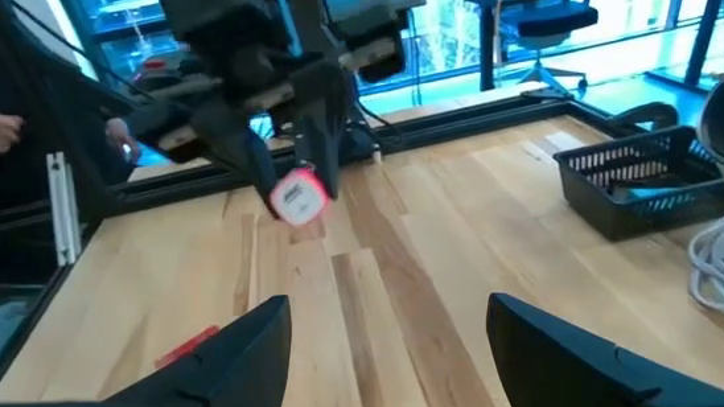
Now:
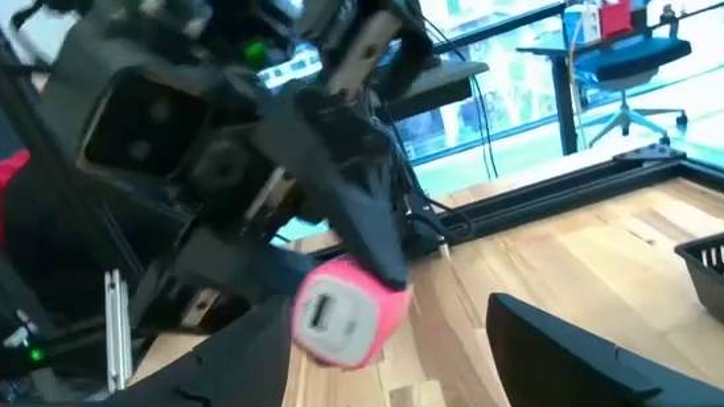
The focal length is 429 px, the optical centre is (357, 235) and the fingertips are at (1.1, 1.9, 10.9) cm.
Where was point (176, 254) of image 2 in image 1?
[196, 104]
